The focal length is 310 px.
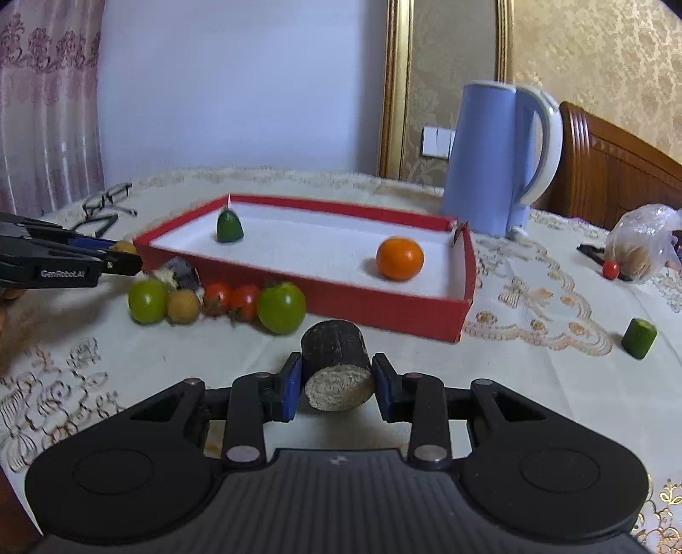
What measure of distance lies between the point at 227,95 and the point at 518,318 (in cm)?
113.2

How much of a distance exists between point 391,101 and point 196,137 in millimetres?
715

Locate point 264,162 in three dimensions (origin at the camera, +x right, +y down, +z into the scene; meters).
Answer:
(-0.255, -0.432, 1.055)

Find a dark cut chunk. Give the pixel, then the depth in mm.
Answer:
(334, 358), 122 mm

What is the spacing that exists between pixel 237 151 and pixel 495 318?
1.065 m

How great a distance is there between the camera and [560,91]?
764mm

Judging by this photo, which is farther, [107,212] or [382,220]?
[107,212]

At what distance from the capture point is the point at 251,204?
0.422m

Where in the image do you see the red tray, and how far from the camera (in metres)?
(383, 307), 0.215 metres

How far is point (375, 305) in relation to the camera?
0.216 m

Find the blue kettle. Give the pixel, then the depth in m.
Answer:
(495, 162), 0.388 m

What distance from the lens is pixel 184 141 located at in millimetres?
1032

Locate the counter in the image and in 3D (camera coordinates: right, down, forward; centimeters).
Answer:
(533, 298), at (19.4, 1.4, 27.3)

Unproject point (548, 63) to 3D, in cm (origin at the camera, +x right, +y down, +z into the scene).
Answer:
(74.0, -77.1, 72.5)

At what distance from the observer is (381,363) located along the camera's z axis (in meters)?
0.120

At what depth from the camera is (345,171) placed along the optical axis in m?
1.053

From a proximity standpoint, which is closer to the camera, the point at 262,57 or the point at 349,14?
the point at 349,14

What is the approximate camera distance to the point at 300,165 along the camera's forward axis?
3.453ft

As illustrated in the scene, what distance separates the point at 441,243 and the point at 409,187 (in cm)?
34.2

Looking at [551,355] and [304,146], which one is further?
[304,146]

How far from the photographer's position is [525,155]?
14.57 inches
